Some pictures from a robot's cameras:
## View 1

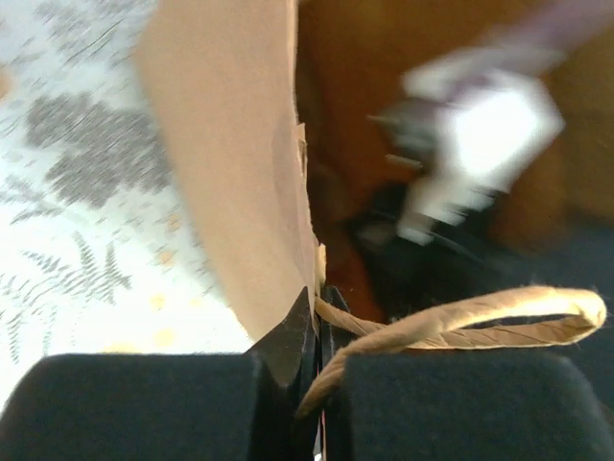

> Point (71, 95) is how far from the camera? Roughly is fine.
0.33 meters.
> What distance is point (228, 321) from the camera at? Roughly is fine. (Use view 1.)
0.45 meters.
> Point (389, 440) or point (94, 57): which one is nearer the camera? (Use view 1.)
Point (389, 440).
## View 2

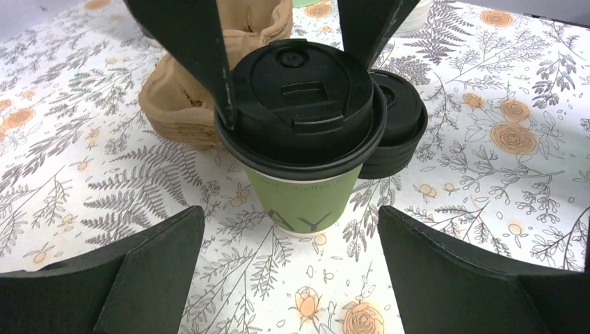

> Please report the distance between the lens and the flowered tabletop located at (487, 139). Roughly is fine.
0.28 meters.
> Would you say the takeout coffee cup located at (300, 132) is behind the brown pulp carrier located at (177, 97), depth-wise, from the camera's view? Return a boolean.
False
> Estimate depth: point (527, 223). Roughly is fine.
0.23 meters.
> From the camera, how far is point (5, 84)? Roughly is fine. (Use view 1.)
0.30 meters.
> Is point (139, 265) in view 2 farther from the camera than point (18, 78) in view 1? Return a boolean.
False
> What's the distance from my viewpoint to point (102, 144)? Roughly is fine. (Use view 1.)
0.35 meters.
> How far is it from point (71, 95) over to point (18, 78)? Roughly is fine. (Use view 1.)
0.03 meters.
